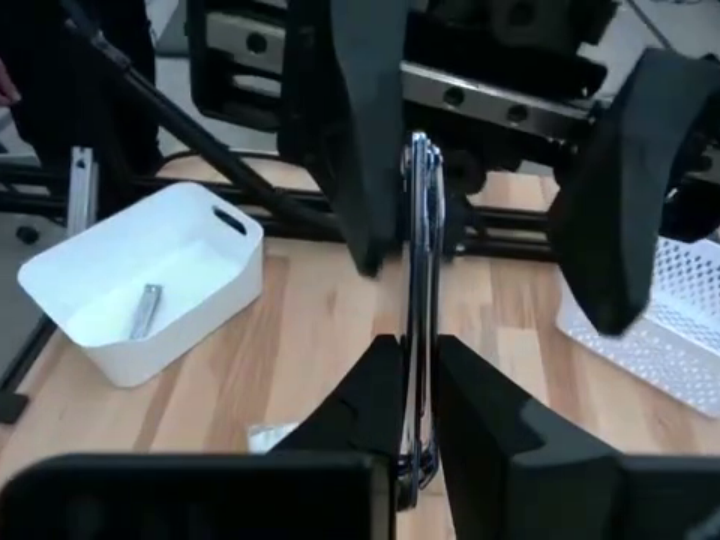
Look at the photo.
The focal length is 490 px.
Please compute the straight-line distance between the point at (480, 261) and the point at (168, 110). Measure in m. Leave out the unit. 0.380
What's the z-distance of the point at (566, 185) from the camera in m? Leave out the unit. 0.144
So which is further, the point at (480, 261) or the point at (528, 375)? point at (480, 261)
